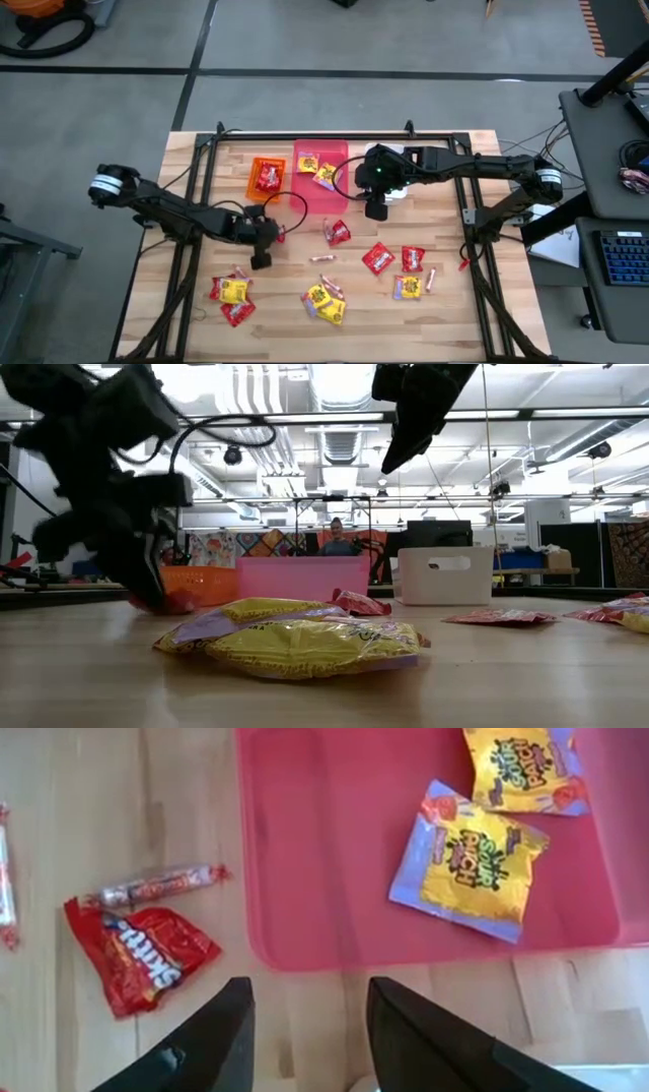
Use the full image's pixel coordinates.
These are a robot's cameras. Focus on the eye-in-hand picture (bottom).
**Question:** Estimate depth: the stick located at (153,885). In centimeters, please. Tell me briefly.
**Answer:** I'd say 28.6 centimetres.

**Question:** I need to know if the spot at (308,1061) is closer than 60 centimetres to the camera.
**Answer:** Yes.

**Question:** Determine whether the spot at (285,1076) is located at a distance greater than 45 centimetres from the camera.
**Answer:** No.

